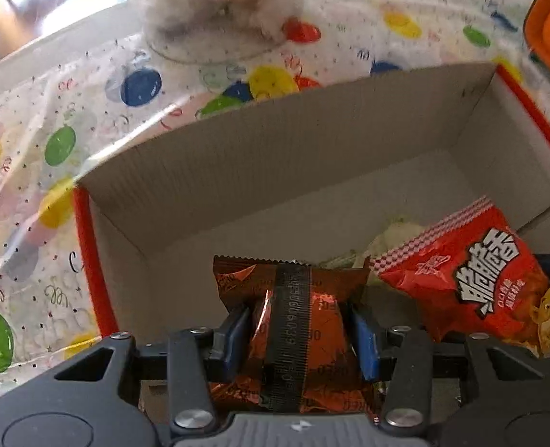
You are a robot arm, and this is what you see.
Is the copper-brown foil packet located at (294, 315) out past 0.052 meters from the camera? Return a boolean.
true
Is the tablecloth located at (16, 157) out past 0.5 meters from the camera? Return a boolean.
false
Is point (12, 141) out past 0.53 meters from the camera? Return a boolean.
false
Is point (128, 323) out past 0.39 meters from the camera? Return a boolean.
false
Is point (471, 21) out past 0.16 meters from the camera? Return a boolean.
true
